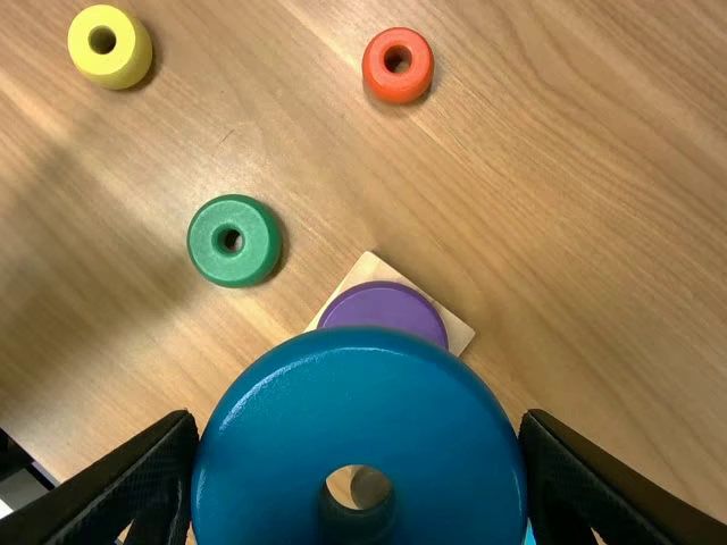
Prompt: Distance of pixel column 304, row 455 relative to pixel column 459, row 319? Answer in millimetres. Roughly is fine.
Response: 196

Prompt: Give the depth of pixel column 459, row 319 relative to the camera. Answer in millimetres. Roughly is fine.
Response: 265

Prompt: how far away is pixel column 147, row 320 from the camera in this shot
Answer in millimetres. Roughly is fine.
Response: 293

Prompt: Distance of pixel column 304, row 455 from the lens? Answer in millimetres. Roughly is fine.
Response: 83

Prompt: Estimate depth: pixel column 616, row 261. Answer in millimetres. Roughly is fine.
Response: 279

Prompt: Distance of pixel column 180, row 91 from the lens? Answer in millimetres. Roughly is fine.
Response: 286

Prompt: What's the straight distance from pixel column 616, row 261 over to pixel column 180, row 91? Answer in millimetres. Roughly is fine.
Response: 303

